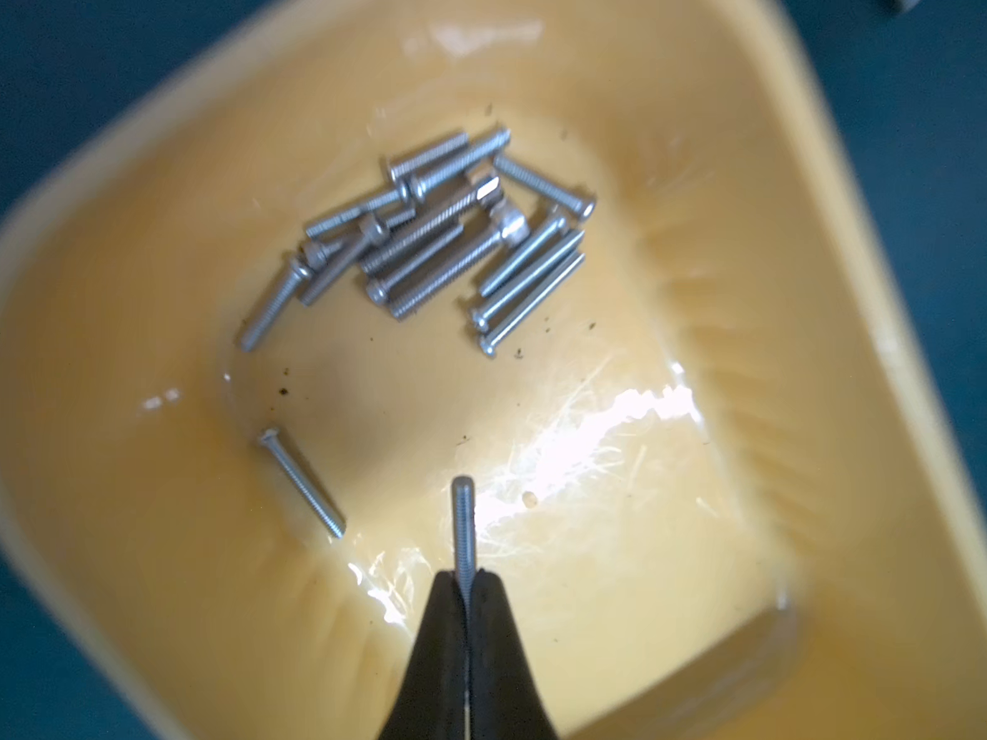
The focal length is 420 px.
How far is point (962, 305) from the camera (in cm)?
14.0
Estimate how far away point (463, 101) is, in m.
0.115
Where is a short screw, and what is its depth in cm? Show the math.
Position in the image: (578, 202)
Edge pixels: (496, 168), (592, 210)
Apparent size = sqrt((592 - 496)**2 + (210 - 168)**2) = 105 px
Physical size ~ 3.2 cm
Distance from the camera = focal length * physical size / apparent size = 420 * 3.2 / 105 = 12.8 cm
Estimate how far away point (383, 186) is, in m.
0.126
